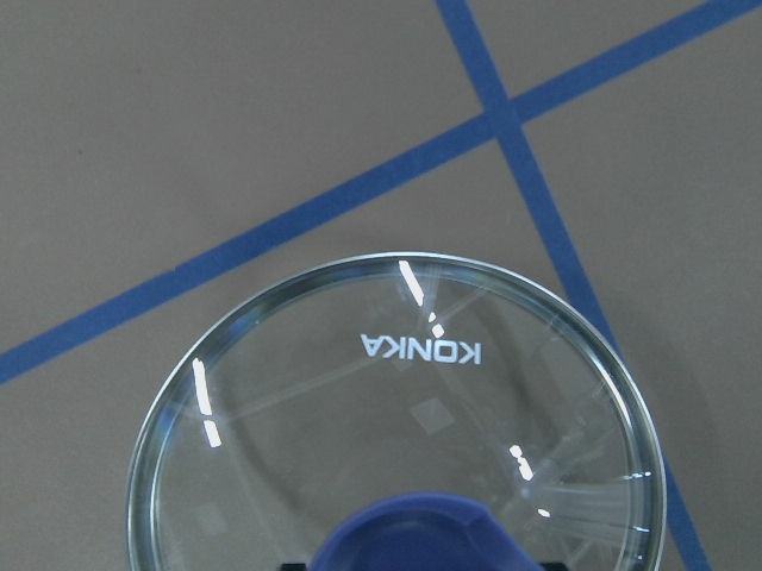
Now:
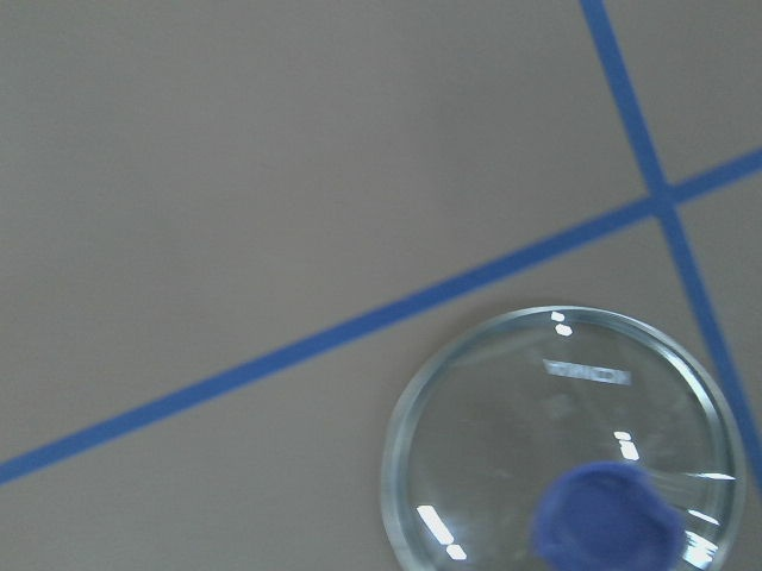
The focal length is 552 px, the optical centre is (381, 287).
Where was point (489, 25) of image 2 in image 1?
out of view
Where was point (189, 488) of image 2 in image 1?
out of view
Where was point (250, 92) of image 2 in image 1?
out of view
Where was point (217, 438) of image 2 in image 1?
out of view
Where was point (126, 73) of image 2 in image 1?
out of view
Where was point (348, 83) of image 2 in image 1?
out of view
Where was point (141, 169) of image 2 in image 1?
out of view
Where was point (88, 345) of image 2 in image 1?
out of view
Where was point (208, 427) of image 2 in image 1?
out of view
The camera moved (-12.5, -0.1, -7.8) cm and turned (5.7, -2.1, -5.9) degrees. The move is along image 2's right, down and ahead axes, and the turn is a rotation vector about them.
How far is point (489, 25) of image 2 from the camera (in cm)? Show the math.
Match in image 1: out of view, so can't triangulate
Depth ≈ 27.4 cm
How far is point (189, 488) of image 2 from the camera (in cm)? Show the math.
Match in image 1: out of view, so can't triangulate
Depth ≈ 29.6 cm
